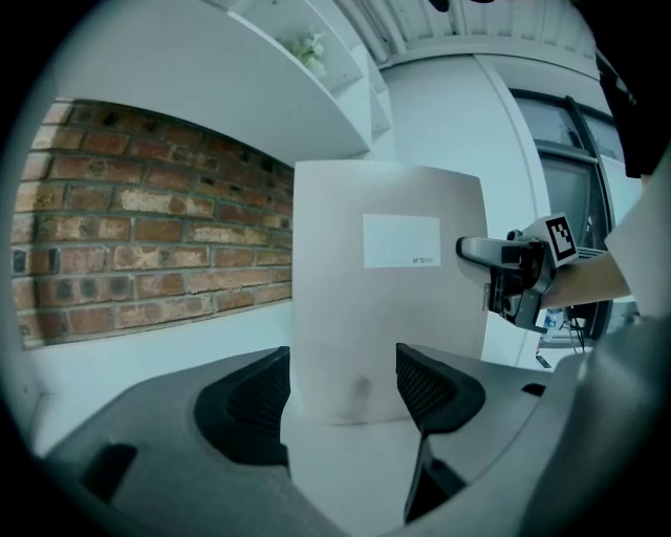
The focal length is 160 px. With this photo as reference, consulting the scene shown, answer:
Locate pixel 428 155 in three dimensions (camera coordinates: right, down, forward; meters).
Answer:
(0.506, -0.661, 0.735)

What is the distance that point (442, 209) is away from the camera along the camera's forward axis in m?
0.16

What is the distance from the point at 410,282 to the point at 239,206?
1.481 feet

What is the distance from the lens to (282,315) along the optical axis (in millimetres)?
434

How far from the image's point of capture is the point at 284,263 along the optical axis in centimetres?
52.7

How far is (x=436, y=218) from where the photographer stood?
0.516 ft

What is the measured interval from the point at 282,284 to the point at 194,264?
10.92 inches

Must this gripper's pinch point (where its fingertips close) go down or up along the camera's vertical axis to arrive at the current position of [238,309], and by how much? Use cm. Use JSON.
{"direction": "down", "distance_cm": 5.9}

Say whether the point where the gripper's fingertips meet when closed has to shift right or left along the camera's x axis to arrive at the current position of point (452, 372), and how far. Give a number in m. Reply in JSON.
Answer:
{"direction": "right", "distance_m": 0.036}

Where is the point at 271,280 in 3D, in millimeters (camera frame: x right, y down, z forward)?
(-223, 35, 483)

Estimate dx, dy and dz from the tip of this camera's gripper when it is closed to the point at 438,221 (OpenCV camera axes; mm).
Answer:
(101, -107, 47)

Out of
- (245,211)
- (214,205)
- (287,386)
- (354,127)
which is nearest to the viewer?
(287,386)

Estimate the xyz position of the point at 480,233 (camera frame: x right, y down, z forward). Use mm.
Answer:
(171, -44, 154)

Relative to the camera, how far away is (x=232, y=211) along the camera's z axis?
358mm

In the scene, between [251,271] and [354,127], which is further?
[251,271]

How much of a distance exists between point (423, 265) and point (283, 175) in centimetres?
53.8

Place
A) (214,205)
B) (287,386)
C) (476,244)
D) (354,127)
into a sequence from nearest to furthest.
1. (287,386)
2. (476,244)
3. (354,127)
4. (214,205)

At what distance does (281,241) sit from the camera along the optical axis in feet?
1.67

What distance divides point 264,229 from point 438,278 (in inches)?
18.42

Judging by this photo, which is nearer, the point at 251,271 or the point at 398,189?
the point at 398,189

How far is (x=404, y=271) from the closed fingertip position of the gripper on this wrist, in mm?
92

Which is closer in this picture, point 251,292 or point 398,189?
point 398,189

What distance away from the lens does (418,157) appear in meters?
0.76

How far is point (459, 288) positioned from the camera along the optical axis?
0.516ft

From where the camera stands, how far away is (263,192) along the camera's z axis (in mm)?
431

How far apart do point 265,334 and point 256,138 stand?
1.624 feet

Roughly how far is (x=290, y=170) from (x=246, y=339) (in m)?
0.56
